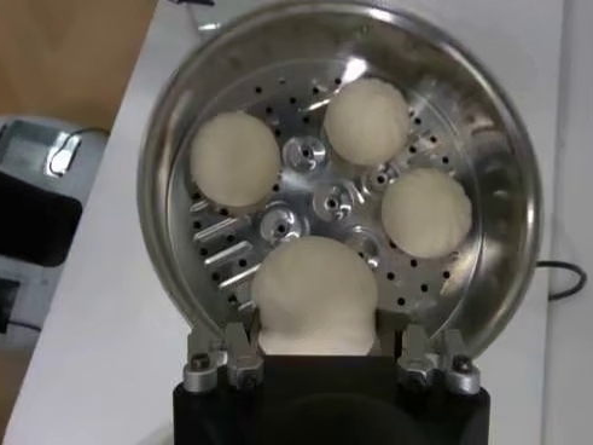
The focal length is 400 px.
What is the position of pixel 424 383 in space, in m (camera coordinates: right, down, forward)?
(0.047, 0.060, 0.146)

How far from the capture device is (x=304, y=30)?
0.343 metres

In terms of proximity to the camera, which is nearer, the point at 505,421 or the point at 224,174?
the point at 224,174

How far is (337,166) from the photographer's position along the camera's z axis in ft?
1.196

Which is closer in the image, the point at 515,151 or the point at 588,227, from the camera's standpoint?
the point at 515,151

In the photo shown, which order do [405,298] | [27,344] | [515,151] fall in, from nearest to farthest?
[515,151] → [405,298] → [27,344]

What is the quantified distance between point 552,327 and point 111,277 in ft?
1.808

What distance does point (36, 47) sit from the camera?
4.225 feet

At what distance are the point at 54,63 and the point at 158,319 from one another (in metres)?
1.205

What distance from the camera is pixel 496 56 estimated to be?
1.980 feet

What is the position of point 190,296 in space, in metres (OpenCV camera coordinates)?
(-0.079, 0.055, 0.296)

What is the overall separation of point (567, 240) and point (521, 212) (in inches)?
11.32

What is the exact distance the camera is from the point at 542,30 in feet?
2.052

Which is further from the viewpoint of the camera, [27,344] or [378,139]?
[27,344]

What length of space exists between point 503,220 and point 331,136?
0.519ft

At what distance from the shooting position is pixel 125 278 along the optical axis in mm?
467

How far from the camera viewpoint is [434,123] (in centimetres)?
38.0

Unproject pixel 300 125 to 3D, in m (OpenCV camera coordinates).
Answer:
(0.003, -0.089, 0.370)

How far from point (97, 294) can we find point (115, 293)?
0.066 ft

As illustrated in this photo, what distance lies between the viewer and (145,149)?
282 millimetres

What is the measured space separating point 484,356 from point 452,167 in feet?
0.880

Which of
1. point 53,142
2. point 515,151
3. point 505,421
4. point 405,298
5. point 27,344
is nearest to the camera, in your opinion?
point 515,151

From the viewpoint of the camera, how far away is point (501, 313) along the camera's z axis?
0.280 m
